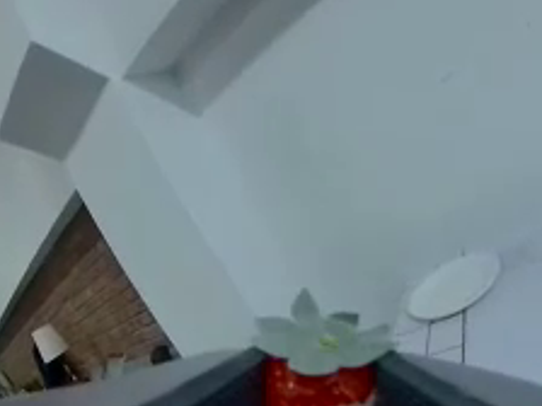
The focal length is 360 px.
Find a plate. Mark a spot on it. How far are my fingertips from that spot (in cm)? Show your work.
Where the fingertips would meet: at (298, 336), depth ~ 10.7 cm
Plate: at (460, 283), depth ~ 51.5 cm
Forward = object depth - fingertip depth = 51.5 - 10.7 = 40.8 cm
Right of the fingertips ~ 21.8 cm
Down from the fingertips ~ 12.6 cm
Total distance = sqrt(forward**2 + right**2 + down**2) = sqrt(40.8**2 + 21.8**2 + 12.6**2) = 47.9 cm
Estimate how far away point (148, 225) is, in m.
0.849
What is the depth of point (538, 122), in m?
0.602
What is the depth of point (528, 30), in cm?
57.3
